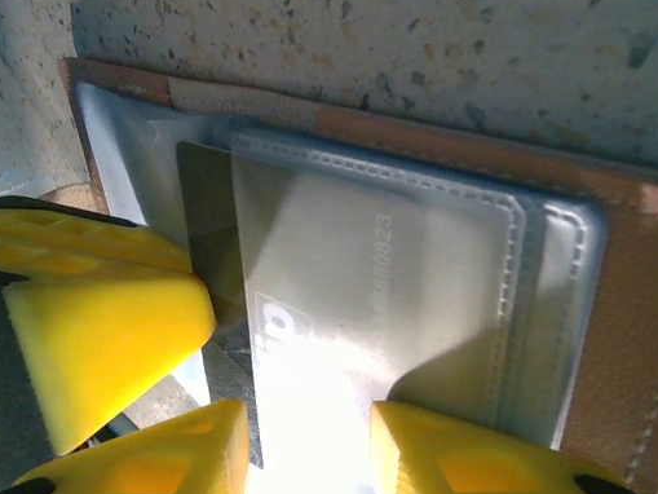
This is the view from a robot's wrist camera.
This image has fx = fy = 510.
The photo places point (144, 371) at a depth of 104 millimeters.
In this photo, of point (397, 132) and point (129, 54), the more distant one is point (129, 54).
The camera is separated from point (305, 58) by 83 millimeters.
